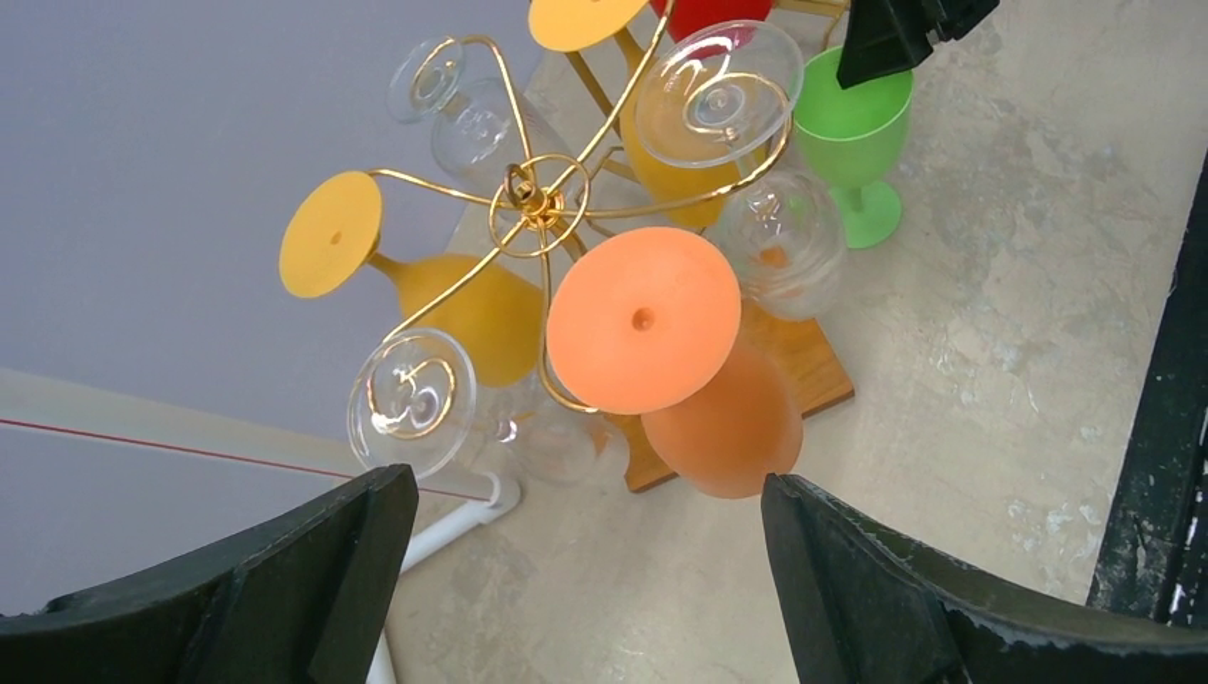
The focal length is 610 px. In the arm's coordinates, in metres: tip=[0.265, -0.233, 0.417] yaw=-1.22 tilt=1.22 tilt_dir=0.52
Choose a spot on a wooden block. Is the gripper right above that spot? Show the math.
Wooden block: at (794, 342)
Going straight down, the gripper lands at: (808, 530)
Gap right in the picture ~ 0.005 m (as if seen from straight overhead; perspective puts the point's pixel left of the landing spot)
Gap up in the picture ~ 0.156 m
Picture right, in the arm's axes = (cos(yaw), sin(yaw)) = (cos(-1.22), sin(-1.22)) = (0.344, -0.939)
Picture up, in the arm's axes = (-sin(yaw), cos(yaw)) = (0.939, 0.344)
Move = gap right * picture right + gap up * picture up = 0.005 * (0.344, -0.939) + 0.156 * (0.939, 0.344) = (0.148, 0.049) m
New position = tip + move = (0.265, -0.233) + (0.148, 0.049) = (0.413, -0.184) m
Length of the move = sqrt(0.148**2 + 0.049**2) = 0.156 m
Lined up (within 0.02 m)? 0.156 >= 0.02, so no
